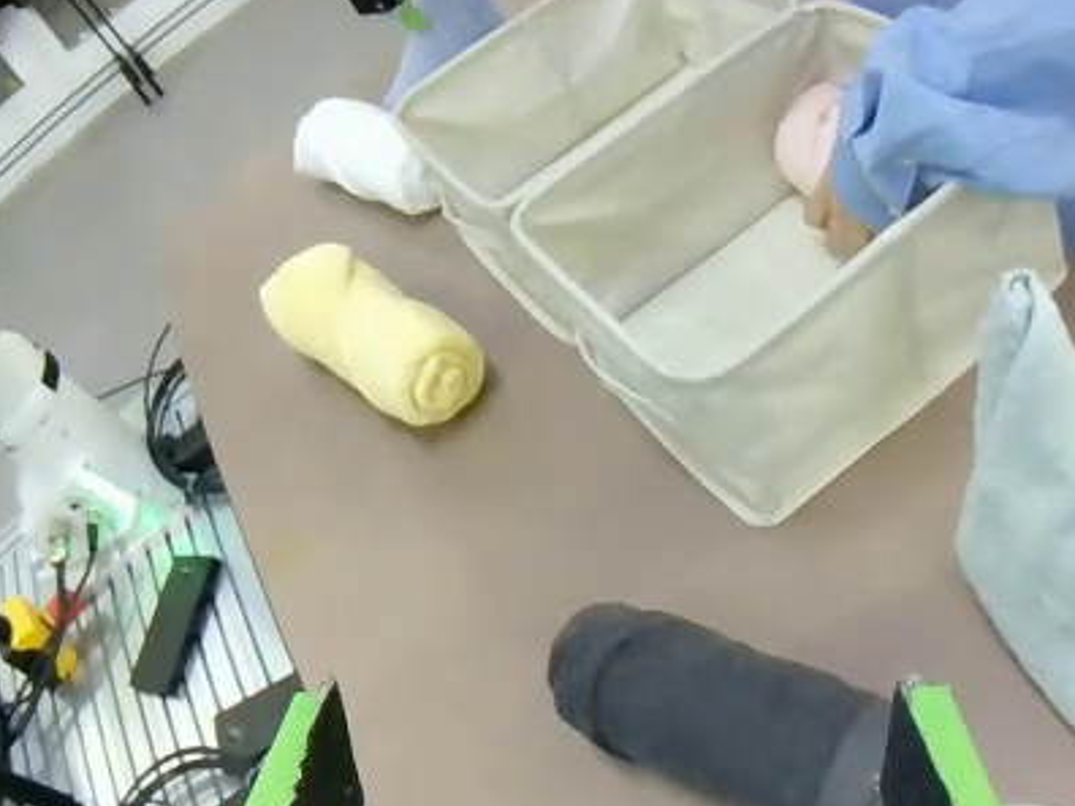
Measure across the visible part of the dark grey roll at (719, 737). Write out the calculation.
Actual span ≈ 7.4 cm
Edge pixels: (695, 787), (762, 653)
Span in the image = sqrt((762 - 695)^2 + (787 - 653)^2) = 150 px
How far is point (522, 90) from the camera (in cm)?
80.2
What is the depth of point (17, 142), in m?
3.711
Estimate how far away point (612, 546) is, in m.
0.618
